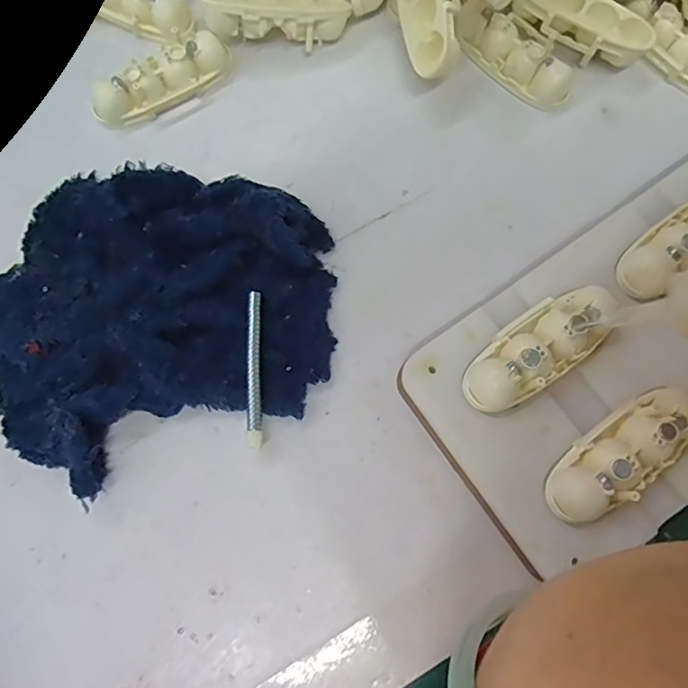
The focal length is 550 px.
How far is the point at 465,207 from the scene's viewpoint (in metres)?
0.237

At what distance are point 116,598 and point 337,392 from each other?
110 millimetres

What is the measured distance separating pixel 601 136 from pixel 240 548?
0.232 m

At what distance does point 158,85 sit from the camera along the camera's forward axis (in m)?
0.236

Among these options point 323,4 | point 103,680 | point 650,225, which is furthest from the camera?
point 323,4

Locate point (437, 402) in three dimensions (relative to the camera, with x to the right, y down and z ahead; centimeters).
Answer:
(3.4, 2.1, 20.0)

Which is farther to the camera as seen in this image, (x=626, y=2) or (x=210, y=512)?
(x=626, y=2)

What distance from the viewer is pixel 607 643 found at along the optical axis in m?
0.088

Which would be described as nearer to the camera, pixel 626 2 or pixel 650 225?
pixel 650 225

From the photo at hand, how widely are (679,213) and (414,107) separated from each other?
0.118m

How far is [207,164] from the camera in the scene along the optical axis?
23.9cm

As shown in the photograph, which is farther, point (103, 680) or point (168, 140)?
point (168, 140)

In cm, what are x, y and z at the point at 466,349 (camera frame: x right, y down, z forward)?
(4.5, 0.2, 20.2)

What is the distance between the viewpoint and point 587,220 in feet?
0.774

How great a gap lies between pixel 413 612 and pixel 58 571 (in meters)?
0.130

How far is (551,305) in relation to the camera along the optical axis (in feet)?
0.654

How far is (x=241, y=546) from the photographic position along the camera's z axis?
20.4cm

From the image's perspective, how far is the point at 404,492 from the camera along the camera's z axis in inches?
8.28

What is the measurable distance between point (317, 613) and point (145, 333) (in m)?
0.121

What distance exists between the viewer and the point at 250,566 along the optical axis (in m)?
0.202

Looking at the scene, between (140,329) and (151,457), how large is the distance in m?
0.049

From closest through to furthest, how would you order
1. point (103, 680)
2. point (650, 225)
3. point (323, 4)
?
1. point (103, 680)
2. point (650, 225)
3. point (323, 4)

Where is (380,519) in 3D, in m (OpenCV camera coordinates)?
(0.014, 0.066, 0.208)
